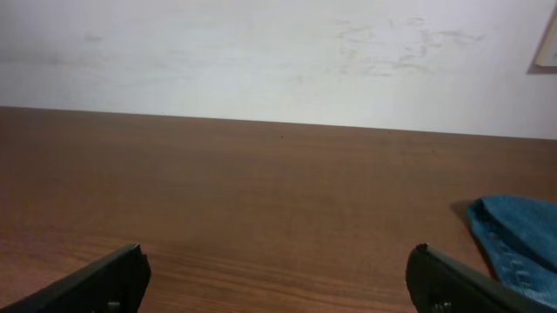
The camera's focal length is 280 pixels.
I need the distance between the fingertips and the garment at (513, 221).
0.347 m
